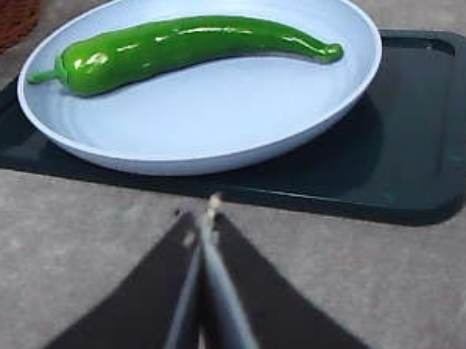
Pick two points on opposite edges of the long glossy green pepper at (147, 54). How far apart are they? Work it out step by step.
True size ≈ 14.6 cm
Edges: (53, 67), (305, 33)
Apparent size = √((305 - 53)² + (67 - 33)²) = 254 px
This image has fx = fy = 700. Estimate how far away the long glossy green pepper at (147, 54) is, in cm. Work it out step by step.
Distance = focal length · true size / apparent size = 700 · 14.6 / 254 = 40.2 cm
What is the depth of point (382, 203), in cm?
30.4
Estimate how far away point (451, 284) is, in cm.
27.1
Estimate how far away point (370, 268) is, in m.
0.283
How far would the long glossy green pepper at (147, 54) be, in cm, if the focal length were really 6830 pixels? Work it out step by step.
Distance = focal length · true size / apparent size = 6830 · 14.6 / 254 = 392.6 cm
